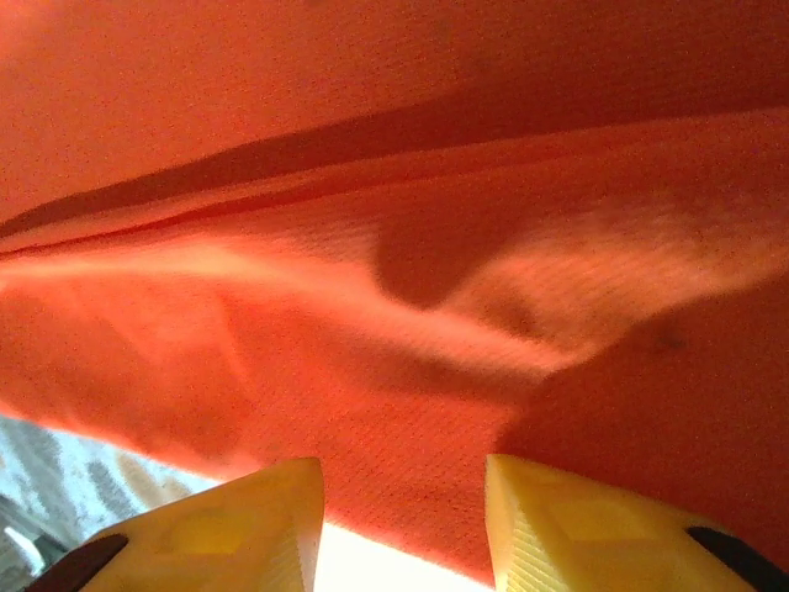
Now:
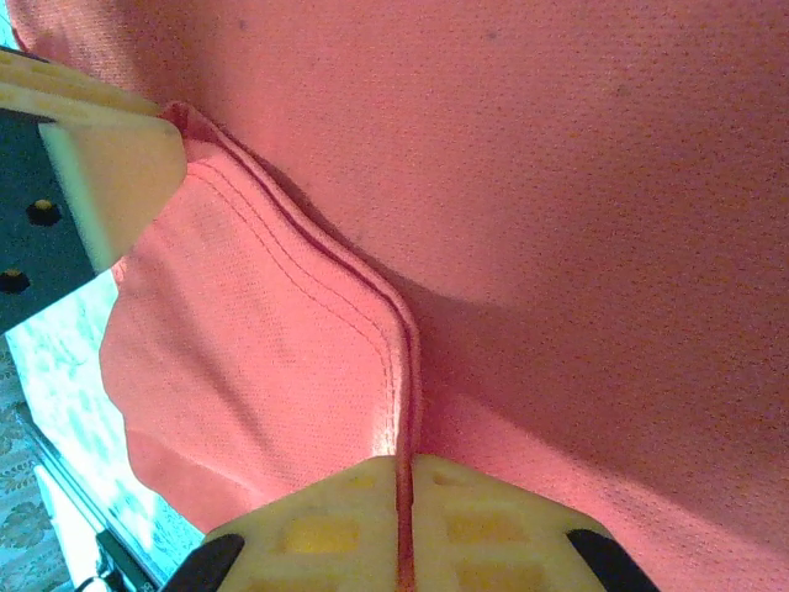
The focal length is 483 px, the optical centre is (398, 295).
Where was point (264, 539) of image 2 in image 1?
on the gripper
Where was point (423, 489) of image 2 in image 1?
on the gripper
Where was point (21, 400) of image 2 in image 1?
out of view
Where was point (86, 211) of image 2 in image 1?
out of view
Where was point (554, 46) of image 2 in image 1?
out of view
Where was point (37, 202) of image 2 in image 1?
out of view
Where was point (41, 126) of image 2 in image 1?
out of view
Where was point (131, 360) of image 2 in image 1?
out of view
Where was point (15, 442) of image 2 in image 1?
out of view
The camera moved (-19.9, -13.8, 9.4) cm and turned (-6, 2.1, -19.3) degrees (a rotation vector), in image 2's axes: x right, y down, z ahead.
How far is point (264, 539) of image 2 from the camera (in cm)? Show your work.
In image 1: it moves with the camera, so can't triangulate
Estimated depth ≈ 6.2 cm
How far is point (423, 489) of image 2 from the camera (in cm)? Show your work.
In image 1: it moves with the camera, so can't triangulate
Estimated depth ≈ 7.5 cm
